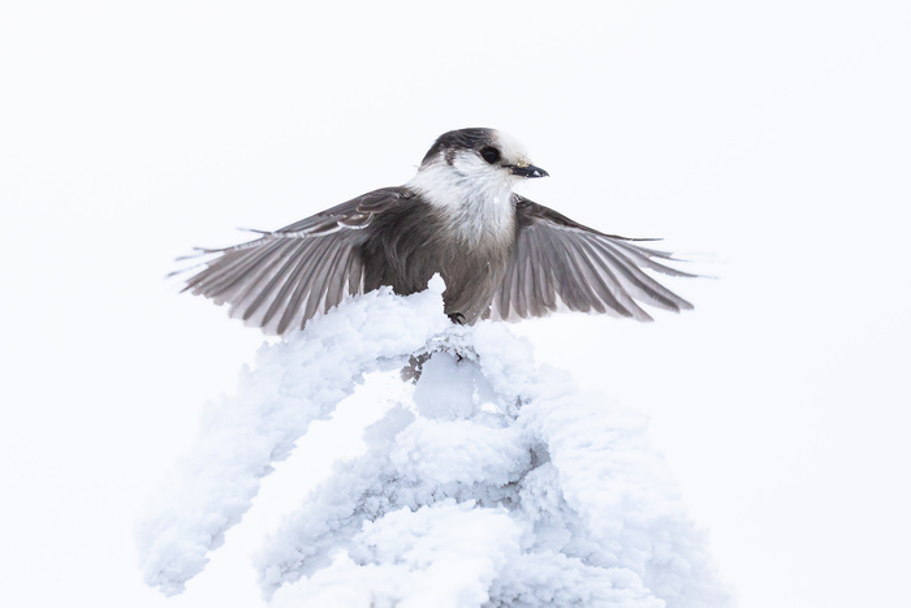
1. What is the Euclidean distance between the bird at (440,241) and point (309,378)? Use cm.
31
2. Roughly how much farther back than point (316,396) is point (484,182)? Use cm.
32
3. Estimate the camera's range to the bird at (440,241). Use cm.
111
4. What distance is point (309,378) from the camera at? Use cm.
83
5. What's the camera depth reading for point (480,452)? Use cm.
83
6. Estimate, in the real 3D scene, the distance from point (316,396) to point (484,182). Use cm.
37
